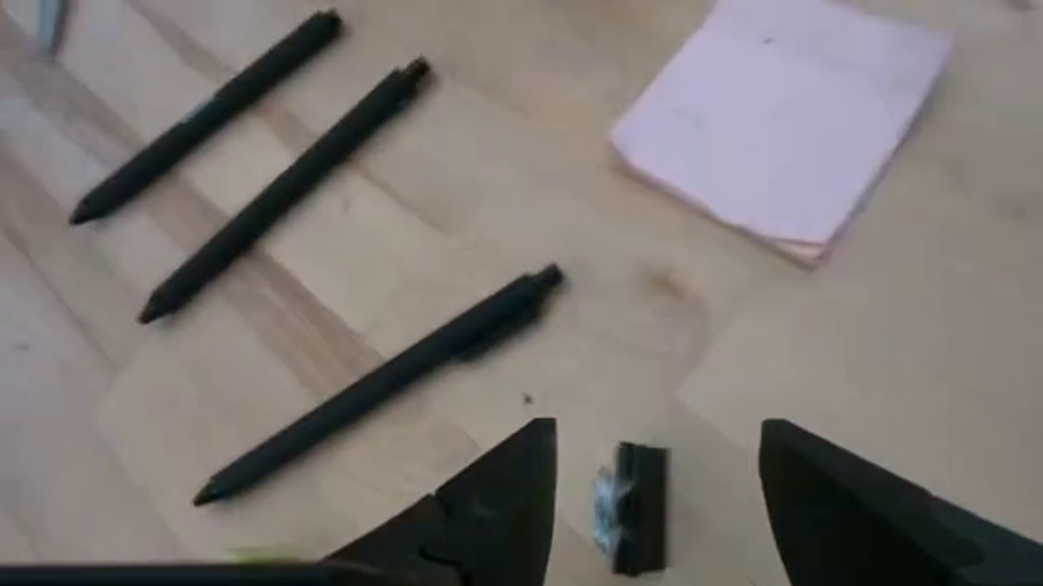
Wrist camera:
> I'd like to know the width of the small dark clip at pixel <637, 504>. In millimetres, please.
20 millimetres.
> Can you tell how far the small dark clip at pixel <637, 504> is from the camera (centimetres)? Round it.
16 centimetres.
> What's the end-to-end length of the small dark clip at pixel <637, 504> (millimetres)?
35 millimetres.
